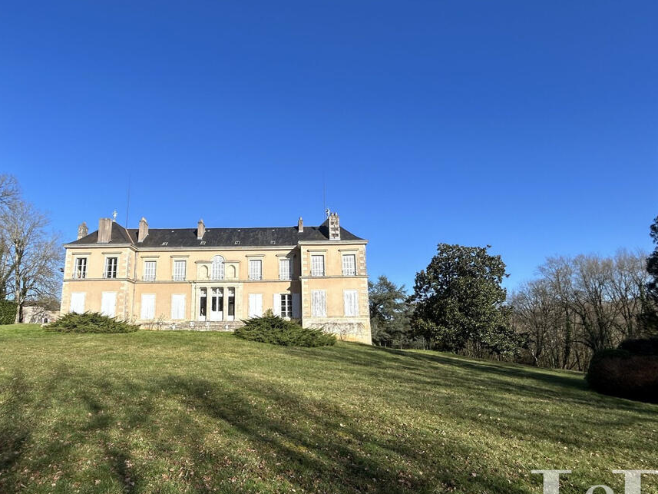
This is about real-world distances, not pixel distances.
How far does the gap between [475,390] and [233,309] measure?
68.5 feet

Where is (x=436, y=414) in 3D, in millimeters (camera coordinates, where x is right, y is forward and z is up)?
(2076, 7496, -3401)

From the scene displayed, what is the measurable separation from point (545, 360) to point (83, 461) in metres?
36.3

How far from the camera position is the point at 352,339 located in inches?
1043

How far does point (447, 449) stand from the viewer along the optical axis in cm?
547

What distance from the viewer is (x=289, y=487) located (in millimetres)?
3932

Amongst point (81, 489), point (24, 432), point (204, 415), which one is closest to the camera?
point (81, 489)

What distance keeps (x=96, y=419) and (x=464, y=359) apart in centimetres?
2008

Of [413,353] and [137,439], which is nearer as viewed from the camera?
[137,439]

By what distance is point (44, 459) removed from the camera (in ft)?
13.1

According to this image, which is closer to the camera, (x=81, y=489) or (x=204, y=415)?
(x=81, y=489)

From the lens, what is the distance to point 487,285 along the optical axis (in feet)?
95.7

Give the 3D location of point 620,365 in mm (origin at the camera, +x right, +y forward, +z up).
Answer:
(9159, 12958, -3896)

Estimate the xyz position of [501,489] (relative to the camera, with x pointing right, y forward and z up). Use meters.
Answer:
(1.93, 4.34, -2.80)

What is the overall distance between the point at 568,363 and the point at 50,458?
36.7m

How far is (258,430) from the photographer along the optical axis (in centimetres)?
565

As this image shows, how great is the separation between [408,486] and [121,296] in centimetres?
2744

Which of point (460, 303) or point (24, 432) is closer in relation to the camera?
point (24, 432)

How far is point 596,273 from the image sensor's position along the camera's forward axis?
34.5 metres

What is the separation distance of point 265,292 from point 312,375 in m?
17.7

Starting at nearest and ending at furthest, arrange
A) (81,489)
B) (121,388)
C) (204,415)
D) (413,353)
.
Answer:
1. (81,489)
2. (204,415)
3. (121,388)
4. (413,353)

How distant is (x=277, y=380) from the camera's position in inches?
380

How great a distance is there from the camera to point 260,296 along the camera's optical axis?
28.2m
